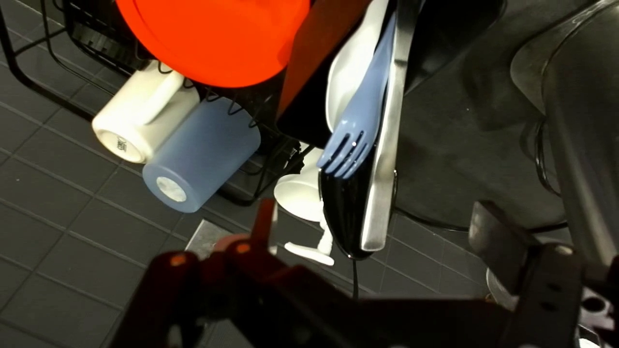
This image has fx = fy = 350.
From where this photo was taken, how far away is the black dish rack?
roughly 0.358 m
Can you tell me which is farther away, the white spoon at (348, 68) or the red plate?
the red plate
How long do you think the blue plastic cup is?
roughly 0.138 m
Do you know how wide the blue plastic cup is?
roughly 0.078 m
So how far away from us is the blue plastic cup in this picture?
roughly 0.392 m
